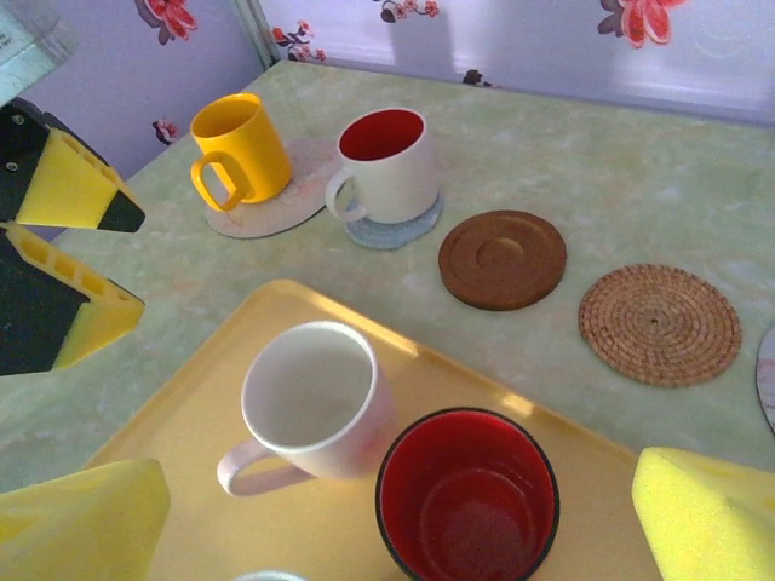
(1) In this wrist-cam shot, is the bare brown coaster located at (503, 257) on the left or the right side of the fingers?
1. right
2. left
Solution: 1
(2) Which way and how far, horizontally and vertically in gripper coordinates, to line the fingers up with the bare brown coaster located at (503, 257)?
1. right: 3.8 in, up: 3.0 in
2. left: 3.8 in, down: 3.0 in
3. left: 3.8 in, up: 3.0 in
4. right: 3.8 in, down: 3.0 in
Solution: 4
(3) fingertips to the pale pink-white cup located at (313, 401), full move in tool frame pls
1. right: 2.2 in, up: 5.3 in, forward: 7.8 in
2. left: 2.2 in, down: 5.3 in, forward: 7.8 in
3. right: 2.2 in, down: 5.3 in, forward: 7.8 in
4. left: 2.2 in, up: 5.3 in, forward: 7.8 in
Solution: 2
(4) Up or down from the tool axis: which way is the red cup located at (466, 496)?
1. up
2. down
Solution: 2
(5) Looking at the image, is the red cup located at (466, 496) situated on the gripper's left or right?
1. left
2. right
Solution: 2
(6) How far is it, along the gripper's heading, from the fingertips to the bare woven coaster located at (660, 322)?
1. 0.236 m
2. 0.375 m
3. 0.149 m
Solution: 1
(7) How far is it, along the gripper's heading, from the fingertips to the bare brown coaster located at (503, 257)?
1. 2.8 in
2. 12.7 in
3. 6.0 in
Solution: 2
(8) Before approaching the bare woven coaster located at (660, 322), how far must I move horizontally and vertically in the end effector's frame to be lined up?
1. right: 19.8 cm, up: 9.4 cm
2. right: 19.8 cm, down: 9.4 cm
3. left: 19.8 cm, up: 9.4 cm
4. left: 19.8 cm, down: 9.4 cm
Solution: 2
